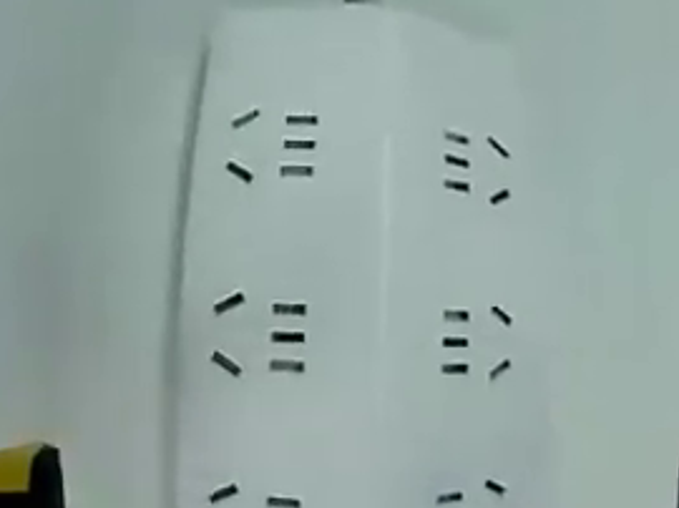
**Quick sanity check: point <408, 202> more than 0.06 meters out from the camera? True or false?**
true

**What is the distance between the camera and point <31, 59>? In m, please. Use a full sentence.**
The distance from the camera to point <31, 59> is 0.145 meters.

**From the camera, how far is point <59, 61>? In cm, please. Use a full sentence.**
From the lens, point <59, 61> is about 14.6 centimeters away.

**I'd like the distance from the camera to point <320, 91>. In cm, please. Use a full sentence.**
The depth of point <320, 91> is 12.6 centimeters.

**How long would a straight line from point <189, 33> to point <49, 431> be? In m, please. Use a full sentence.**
From point <189, 33> to point <49, 431> it is 0.128 meters.

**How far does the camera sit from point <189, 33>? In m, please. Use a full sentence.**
In camera coordinates, point <189, 33> has a depth of 0.154 meters.

